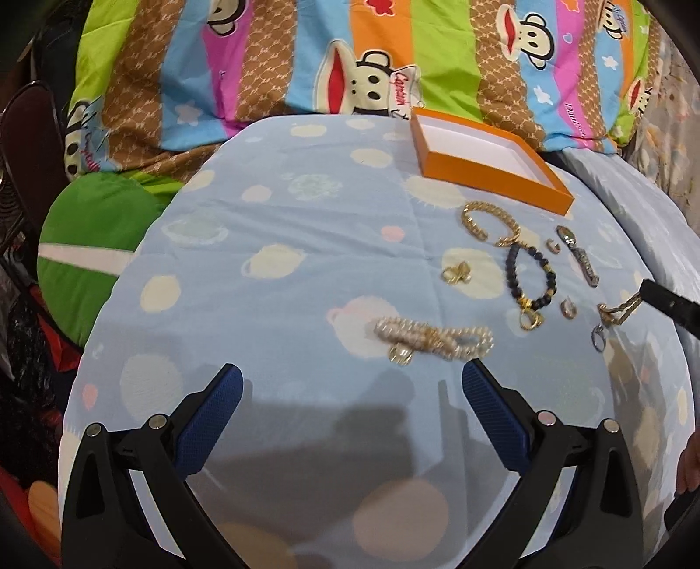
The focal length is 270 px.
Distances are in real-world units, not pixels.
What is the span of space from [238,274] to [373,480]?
150 millimetres

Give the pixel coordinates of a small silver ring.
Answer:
[598, 342]

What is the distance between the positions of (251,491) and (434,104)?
0.62 meters

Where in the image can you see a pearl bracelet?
[433,339]

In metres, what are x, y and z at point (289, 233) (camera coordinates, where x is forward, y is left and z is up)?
(0.200, 0.046, 0.039)

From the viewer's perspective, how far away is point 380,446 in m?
0.12

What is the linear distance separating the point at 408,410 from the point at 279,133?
36.7 centimetres

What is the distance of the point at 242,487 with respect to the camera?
9.5cm

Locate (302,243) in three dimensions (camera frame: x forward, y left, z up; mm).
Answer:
(194, 34, 30)

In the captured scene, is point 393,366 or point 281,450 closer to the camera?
point 281,450

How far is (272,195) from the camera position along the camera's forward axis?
230mm

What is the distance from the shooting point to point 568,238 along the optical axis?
0.23m

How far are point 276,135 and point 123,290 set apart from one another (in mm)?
281

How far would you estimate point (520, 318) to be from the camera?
0.16 meters

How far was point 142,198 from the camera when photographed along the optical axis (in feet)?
1.08

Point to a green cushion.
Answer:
(89,241)

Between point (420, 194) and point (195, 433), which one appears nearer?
point (195, 433)

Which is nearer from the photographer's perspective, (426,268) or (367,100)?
(426,268)

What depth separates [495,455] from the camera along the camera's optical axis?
109 millimetres

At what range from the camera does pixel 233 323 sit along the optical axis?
0.494ft
